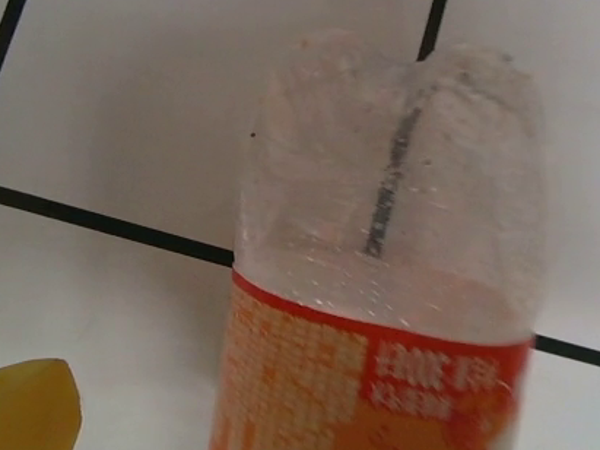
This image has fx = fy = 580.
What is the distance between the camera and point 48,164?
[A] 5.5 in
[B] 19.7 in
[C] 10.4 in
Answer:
[A]
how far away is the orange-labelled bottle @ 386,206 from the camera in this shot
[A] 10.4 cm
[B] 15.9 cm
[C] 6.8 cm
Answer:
[A]
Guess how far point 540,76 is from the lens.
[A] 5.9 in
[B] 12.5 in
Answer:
[A]
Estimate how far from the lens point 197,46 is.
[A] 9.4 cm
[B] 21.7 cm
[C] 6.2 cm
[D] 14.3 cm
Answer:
[D]
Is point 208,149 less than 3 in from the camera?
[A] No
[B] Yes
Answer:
[A]
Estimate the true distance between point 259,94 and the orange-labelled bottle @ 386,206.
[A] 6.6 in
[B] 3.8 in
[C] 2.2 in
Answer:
[C]
